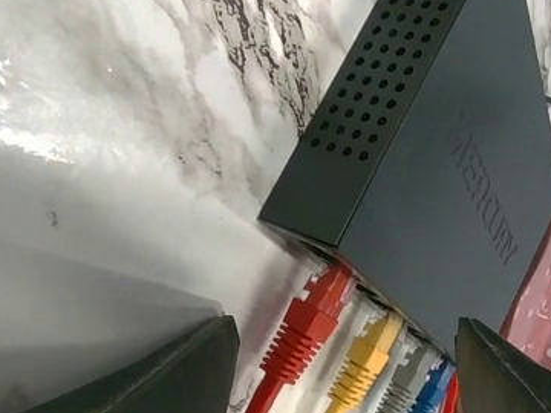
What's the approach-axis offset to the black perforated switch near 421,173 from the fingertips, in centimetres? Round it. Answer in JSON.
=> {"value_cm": 4}
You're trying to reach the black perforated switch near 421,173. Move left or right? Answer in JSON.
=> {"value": "right"}
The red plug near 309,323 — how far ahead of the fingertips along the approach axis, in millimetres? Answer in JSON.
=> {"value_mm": 6}
